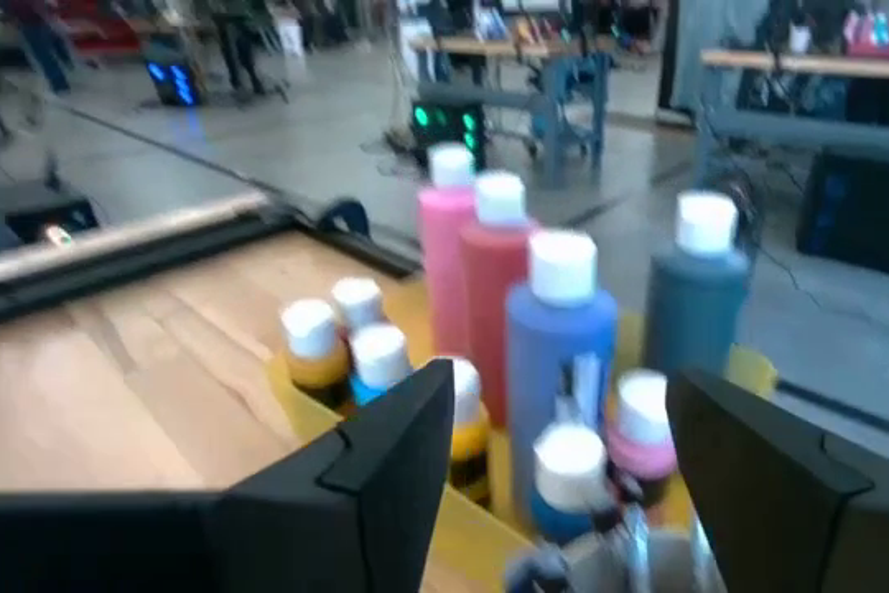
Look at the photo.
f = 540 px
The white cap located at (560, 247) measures 1 inch across.
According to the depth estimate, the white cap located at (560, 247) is 9 inches from the camera.
